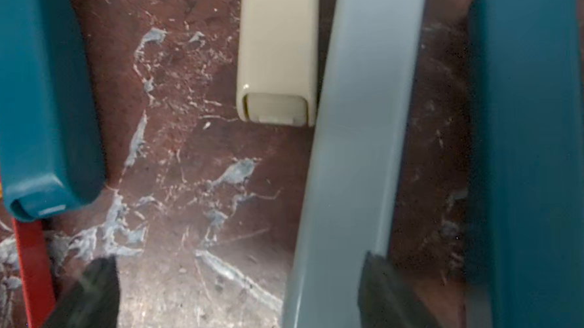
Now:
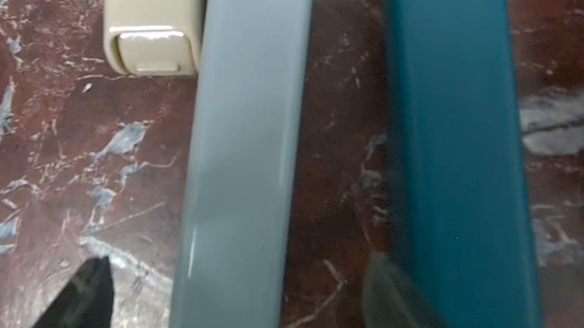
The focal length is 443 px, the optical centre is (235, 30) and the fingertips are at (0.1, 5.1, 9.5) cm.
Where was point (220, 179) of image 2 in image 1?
[328, 220]
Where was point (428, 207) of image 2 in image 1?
[506, 262]
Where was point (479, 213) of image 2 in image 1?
[551, 273]
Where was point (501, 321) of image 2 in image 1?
out of view
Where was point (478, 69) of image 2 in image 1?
[555, 150]
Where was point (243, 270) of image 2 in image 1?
[341, 296]
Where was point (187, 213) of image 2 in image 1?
[300, 244]
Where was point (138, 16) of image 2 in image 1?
[269, 83]
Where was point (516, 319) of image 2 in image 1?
out of view
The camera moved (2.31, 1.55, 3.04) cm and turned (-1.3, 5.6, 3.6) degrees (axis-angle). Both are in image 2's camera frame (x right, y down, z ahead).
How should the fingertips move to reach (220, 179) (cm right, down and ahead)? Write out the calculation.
Match in image 1: (328, 220)
Lens distortion: small
With the camera's turn undone = (328, 220) rotated by (1.3, -5.6, -3.6) degrees = (294, 200)
Shift in x = 294 − 220 = 74 px
Pixels from centre = 294 − 235 = 59 px
Depth = (focal length × move right − pixels from centre × move ahead) / shift = (443 × 2.31 − 59 × 3.04) / 74 = (1023.33 − 179.36) / 74 = 843.97 / 74 = 11.4 cm
Right of the camera ≈ -0.4 cm
Down from the camera ≈ 3.6 cm
Offset = (right, down, depth) − fingertips = (-0.4, 3.6, 11.4) − (0.1, 5.1, 9.5) = (-0.5, -1.5, 1.9) cm
Between the fingers? no
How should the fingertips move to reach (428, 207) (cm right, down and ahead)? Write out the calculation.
Match in image 1: (506, 262)
Lens distortion: small
With the camera's turn undone = (506, 262) rotated by (1.3, -5.6, -3.6) degrees = (460, 223)
Shift in x = 460 − 428 = 32 px
Pixels from centre = 460 − 235 = 225 px
Depth = (focal length × move right − pixels from centre × move ahead) / shift = (443 × 2.31 − 225 × 3.04) / 32 = (1023.33 − 684) / 32 = 339.33 / 32 = 10.6 cm
Right of the camera ≈ 4.6 cm
Down from the camera ≈ 3.9 cm
Offset = (right, down, depth) − fingertips = (4.6, 3.9, 10.6) − (0.1, 5.1, 9.5) = (4.5, -1.2, 1.1) cm
Between the fingers? maybe
